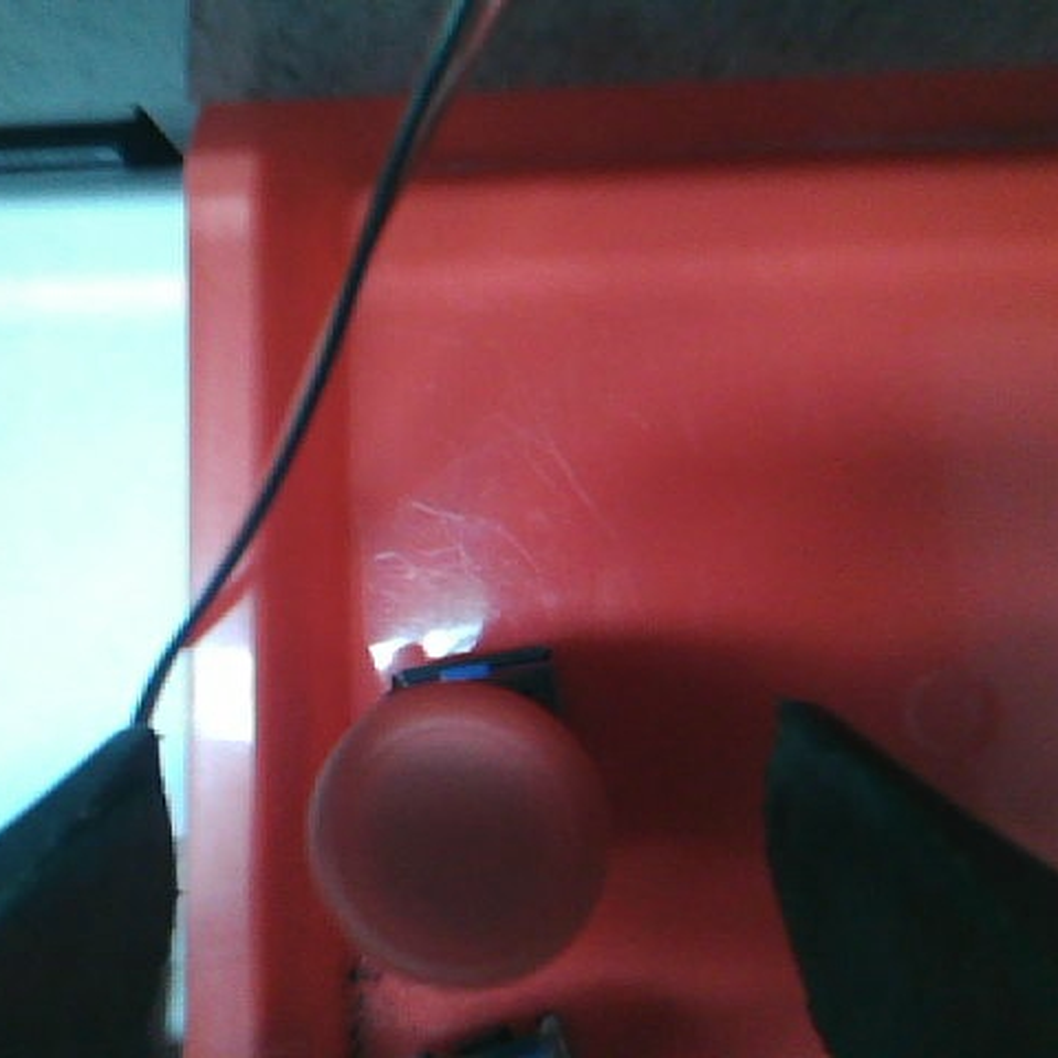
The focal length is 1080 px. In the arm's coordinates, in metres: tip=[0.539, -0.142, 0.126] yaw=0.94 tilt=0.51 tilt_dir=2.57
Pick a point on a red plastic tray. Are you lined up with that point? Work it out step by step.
Red plastic tray: pixel (746, 428)
Where the gripper would land: (489, 786)
Offset right in the image ≈ 0.049 m
Offset up in the image ≈ 0.059 m
Image right, in the arm's axes = (cos(yaw), sin(yaw)) = (cos(0.94), sin(0.94)) = (0.590, 0.808)
Image up, in the arm's axes = (-sin(yaw), cos(yaw)) = (-0.808, 0.590)
Move = offset right × image right + offset up × image up = 0.049 × (0.590, 0.808) + 0.059 × (-0.808, 0.590) = (-0.019, 0.074) m
Goal = tip + move = (0.539, -0.142) + (-0.019, 0.074) = (0.520, -0.068) m
Distance to move = √((-0.019)² + 0.074²) = 0.076 m
Lined up (within 0.02 m)? 0.076 ≥ 0.02, so no
